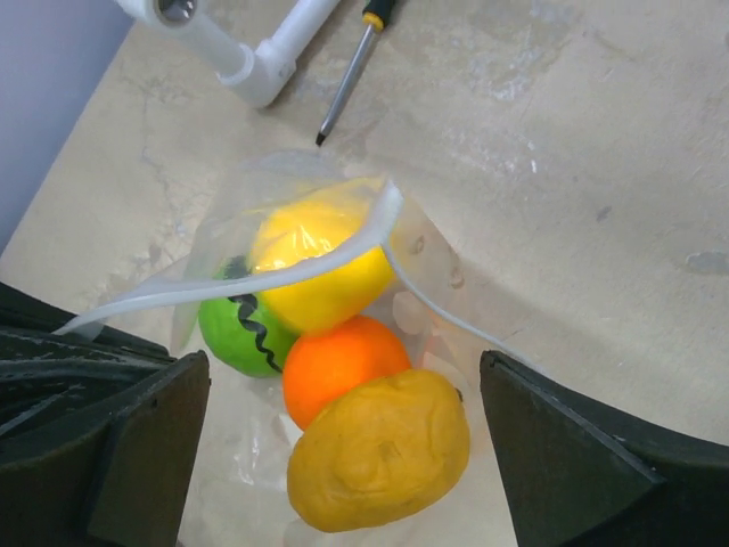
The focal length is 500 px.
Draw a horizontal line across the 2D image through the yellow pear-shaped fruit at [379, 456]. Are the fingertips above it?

Yes.

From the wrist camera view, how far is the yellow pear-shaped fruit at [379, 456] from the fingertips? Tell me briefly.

It's 0.064 meters.

